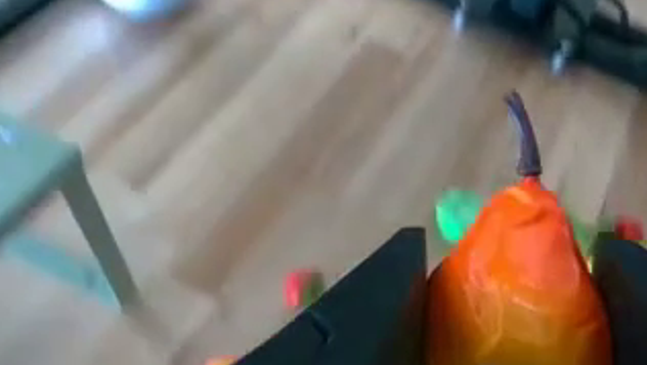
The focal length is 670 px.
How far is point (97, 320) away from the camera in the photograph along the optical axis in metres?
0.44

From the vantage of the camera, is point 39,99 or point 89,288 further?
point 39,99

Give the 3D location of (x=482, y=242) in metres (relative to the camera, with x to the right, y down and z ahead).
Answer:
(0.022, 0.008, 0.091)

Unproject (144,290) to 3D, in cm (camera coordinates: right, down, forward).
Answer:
(-11.2, 6.8, 45.6)

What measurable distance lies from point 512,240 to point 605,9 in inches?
24.94

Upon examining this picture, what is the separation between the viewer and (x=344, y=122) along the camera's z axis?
554mm

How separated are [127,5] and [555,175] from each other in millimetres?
393

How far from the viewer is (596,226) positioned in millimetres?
499

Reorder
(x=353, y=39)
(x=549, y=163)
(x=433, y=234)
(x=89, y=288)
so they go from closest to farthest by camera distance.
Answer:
1. (x=89, y=288)
2. (x=433, y=234)
3. (x=549, y=163)
4. (x=353, y=39)

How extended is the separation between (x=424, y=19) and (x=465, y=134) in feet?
0.49

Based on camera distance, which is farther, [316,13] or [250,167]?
[316,13]

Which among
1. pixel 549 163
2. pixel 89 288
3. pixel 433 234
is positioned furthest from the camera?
pixel 549 163

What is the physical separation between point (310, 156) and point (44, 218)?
18.6cm

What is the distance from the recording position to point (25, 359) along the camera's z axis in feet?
1.40

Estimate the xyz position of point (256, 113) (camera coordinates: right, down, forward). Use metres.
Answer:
(-0.051, -0.056, 0.554)

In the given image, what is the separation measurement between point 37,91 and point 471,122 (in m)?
0.34

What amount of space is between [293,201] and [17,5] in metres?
0.30

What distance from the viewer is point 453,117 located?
564mm

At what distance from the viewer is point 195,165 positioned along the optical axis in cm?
51.9

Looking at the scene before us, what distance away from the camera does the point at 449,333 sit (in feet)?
0.29

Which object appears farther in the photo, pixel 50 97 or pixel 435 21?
pixel 435 21

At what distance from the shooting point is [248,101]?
1.843 ft

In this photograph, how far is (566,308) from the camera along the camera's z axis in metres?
0.08
